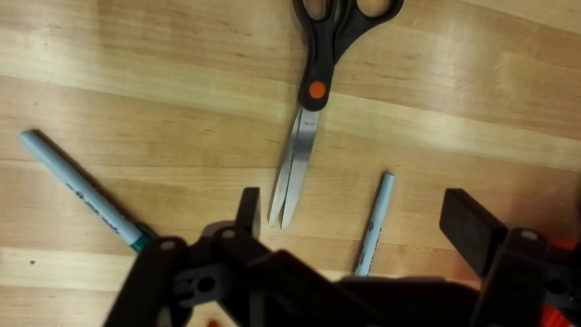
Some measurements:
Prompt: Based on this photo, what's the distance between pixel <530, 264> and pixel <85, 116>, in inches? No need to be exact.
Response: about 9 inches

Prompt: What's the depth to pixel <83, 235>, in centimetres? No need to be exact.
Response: about 22 centimetres

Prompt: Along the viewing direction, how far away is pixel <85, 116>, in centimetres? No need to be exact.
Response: about 20 centimetres

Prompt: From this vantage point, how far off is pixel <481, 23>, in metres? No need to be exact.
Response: about 0.24 metres

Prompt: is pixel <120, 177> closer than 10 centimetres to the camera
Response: no

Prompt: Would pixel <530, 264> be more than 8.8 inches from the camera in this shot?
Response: no

